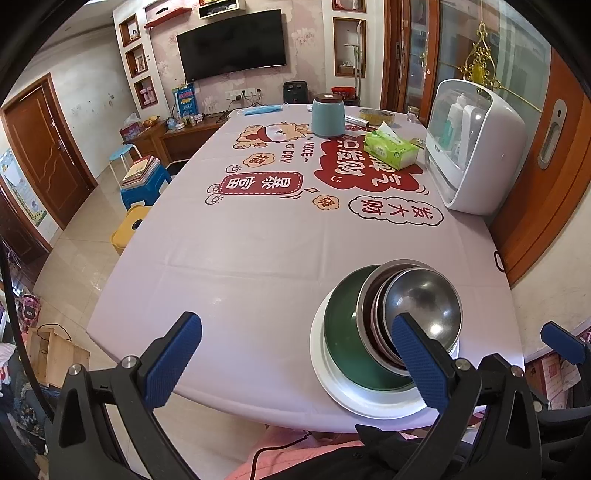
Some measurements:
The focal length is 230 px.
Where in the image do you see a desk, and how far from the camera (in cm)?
[259, 251], 40.6 centimetres
